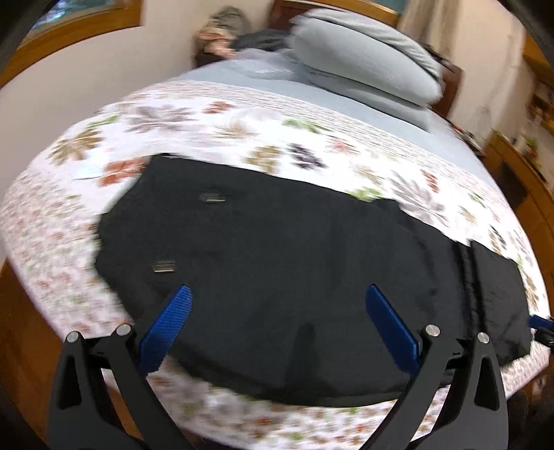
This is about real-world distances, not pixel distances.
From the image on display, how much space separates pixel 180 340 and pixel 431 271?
0.268 metres

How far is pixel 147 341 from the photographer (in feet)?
0.194

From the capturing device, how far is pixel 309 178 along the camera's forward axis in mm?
331

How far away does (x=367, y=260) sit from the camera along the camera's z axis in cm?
19.6

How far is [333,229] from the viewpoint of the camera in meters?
0.207

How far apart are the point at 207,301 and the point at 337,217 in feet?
0.491

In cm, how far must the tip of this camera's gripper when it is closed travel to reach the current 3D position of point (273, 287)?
3.4

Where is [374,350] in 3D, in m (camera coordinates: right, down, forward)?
(0.080, 0.103, 0.143)

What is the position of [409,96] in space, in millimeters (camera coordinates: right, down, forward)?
(577, -583, 674)

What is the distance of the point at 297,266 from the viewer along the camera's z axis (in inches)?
6.98

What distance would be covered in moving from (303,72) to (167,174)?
0.928m

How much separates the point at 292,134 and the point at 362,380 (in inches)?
17.61

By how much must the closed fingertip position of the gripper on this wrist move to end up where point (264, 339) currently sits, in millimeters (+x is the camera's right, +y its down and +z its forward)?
(-10, 46, 9)

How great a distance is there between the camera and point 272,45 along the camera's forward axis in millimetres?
1123

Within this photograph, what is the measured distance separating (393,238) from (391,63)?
87.9cm

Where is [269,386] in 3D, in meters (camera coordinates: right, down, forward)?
(-0.007, 0.119, 0.127)

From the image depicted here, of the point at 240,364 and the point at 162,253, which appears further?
the point at 162,253

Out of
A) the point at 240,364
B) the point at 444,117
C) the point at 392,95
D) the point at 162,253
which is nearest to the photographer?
the point at 240,364

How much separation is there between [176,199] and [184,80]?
70.8cm

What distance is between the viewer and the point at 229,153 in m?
0.328

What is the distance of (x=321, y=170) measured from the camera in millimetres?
357

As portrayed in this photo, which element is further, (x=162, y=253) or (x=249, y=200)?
(x=249, y=200)

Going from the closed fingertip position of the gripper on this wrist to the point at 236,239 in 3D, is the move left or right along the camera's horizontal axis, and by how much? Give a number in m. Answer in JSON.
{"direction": "left", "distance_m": 0.036}

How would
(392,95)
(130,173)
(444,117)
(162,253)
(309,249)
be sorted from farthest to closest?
(444,117) > (392,95) > (130,173) > (309,249) > (162,253)

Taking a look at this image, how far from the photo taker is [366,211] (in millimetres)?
232

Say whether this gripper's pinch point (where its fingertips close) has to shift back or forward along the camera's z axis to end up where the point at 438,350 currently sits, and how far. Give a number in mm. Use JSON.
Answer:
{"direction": "back", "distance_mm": 81}
